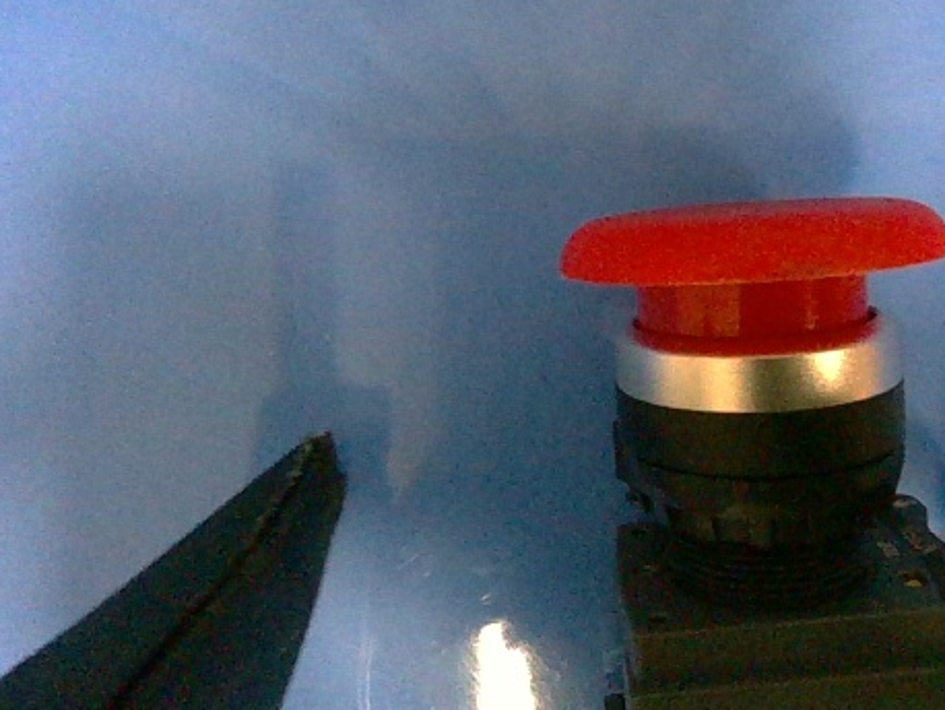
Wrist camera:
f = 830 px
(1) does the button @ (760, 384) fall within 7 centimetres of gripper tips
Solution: yes
